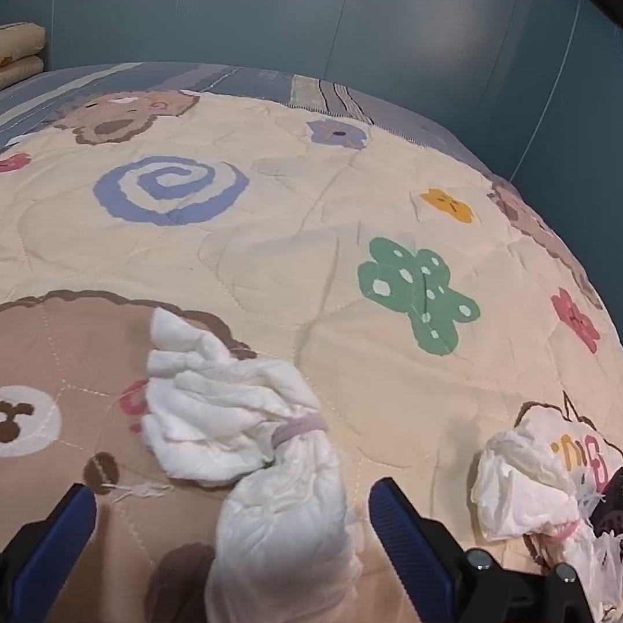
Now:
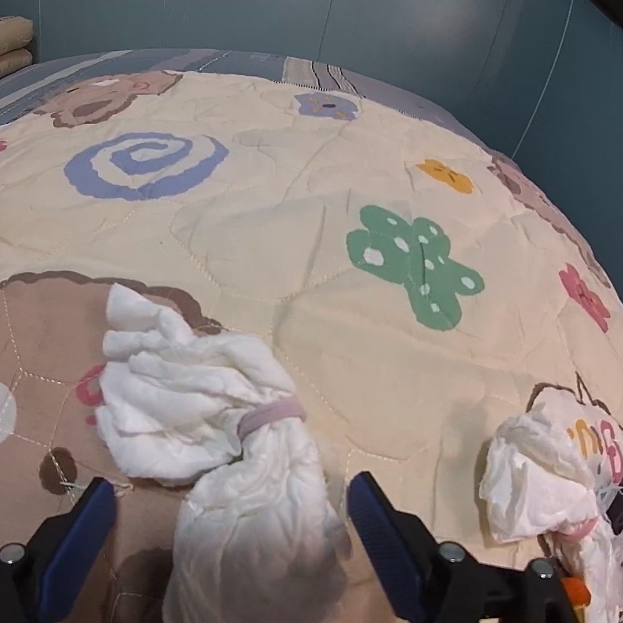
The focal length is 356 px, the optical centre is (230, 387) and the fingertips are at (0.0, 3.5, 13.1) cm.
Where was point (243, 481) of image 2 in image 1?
[278, 483]
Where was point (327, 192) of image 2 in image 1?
[340, 223]
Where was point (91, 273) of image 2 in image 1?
[128, 294]
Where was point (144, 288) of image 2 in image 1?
[179, 312]
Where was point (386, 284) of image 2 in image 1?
[392, 313]
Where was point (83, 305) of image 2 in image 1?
[122, 324]
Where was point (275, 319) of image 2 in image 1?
[296, 344]
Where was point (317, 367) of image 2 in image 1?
[333, 387]
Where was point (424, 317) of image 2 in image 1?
[424, 343]
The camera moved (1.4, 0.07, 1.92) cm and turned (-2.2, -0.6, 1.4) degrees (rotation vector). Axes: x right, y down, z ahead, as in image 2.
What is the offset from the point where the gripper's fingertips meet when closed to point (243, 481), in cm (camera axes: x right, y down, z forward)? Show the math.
In image 1: (278, 483)
Lens distortion: small
Without the rotation = (278, 483) rotated by (2.2, 0.6, -1.4) degrees = (283, 467)
Parallax in x = 283 − 243 = 40 px
Pixels from centre = 283 − 230 = 53 px
Depth = (focal length × move right − pixels from centre × move ahead) / parallax = (356 × 1.4 − 53 × 1.92) / 40 = (498.4 − 101.76) / 40 = 396.64 / 40 = 9.9 cm
Right of the camera = (x − centre x) × depth / focal length = (243 − 230) × 9.9 / 356 = 0.4 cm
Down from the camera = (y − centre y) × depth / focal length = (481 − 387) × 9.9 / 356 = 2.6 cm
Offset = (right, down, depth) − fingertips = (0.4, 2.6, 9.9) − (0.0, 3.5, 13.1) = (0.4, -0.9, -3.2) cm
Would closing now pinch that exact spot? maybe
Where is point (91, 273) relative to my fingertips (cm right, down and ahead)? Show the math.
In image 1: (128, 294)
Lens distortion: too large to triangulate
Depth by eye ≈ 15.7 cm
Right of the camera ≈ -6.8 cm
Down from the camera ≈ -5.5 cm
Offset = (right, down, depth) − fingertips = (-6.8, -5.5, 15.7) − (0.0, 3.5, 13.1) = (-6.8, -9.0, 2.6) cm
Would closing now pinch that exact spot? no
